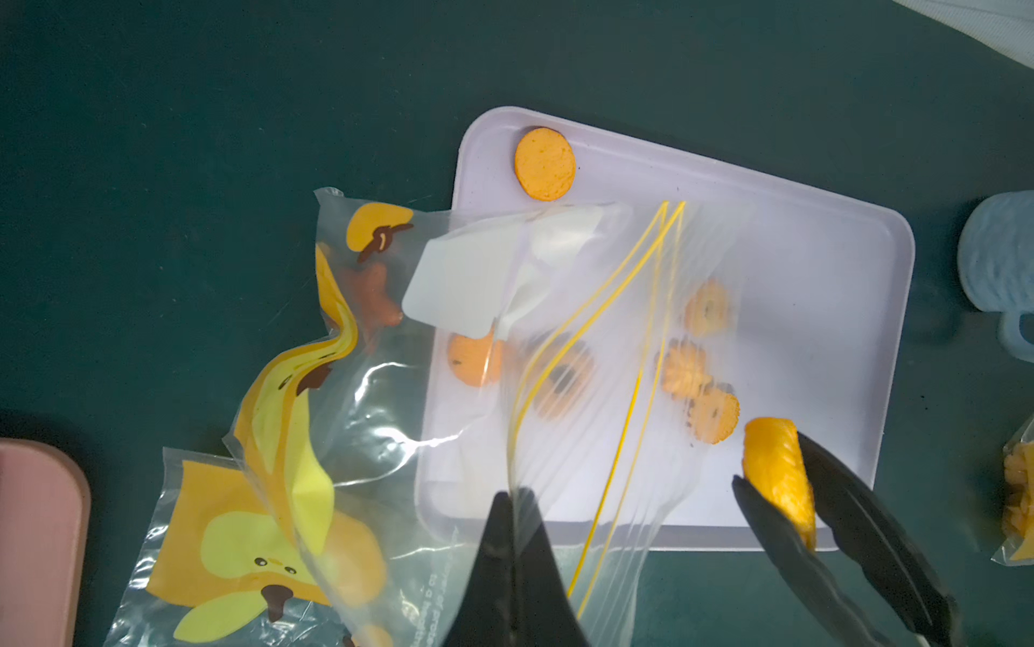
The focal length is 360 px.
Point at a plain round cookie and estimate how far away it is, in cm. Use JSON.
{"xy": [543, 158], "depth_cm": 23.5}
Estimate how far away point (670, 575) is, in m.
0.285
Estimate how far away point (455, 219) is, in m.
0.231
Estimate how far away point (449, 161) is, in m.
0.231
